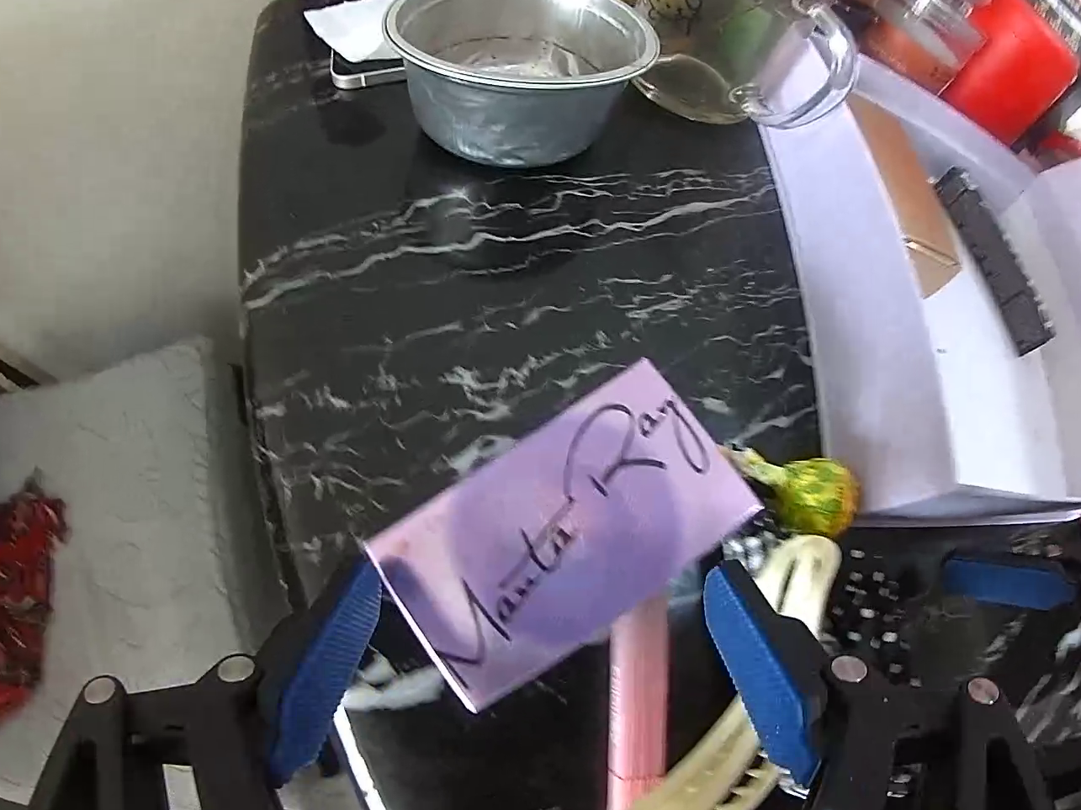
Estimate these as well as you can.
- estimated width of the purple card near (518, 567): 4.8 cm
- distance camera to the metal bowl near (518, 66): 19.3 cm
